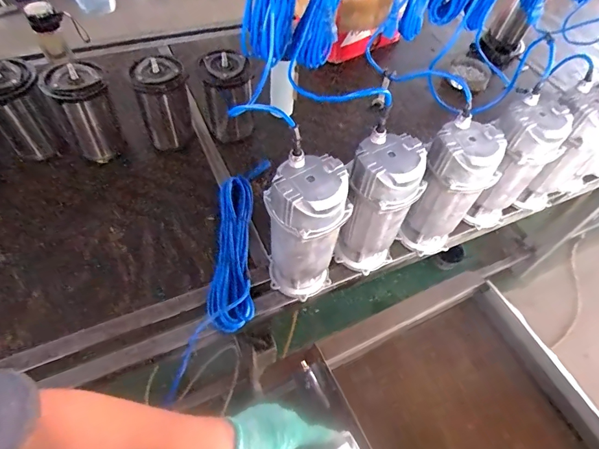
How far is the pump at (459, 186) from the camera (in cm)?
81.0
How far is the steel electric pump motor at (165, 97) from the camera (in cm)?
96.8
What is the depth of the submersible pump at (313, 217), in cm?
72.3
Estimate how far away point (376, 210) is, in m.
0.709
